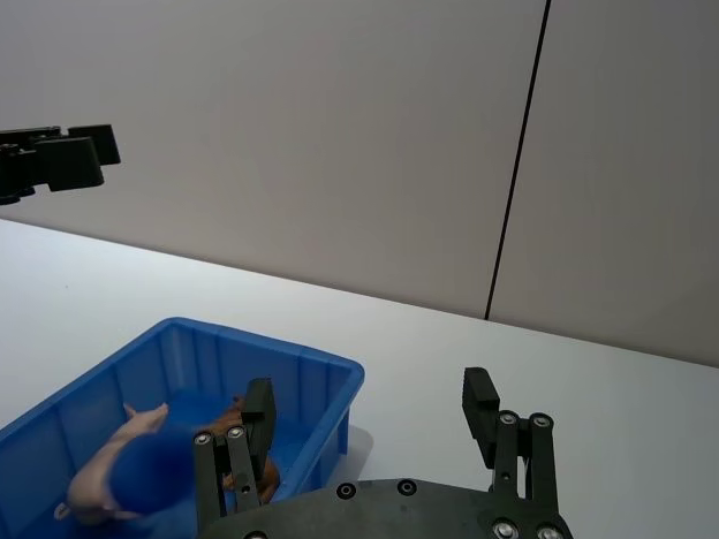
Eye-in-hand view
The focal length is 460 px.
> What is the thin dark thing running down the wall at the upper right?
A narrow black line or seam
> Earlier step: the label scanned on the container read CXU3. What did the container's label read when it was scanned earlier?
The container's label read CXU3.
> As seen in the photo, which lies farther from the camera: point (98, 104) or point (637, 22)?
point (98, 104)
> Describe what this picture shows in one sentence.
An open black gripper is above a white table beside a blue plastic bin holding a pink pig figure, a brown figure and a round blue object, with another black gripper at the left edge and a pale wall behind.
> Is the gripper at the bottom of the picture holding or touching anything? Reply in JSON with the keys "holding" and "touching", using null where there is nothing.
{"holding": null, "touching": null}
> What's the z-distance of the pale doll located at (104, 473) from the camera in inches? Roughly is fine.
11
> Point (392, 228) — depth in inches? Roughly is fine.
22
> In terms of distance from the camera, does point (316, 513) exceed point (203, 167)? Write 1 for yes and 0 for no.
0
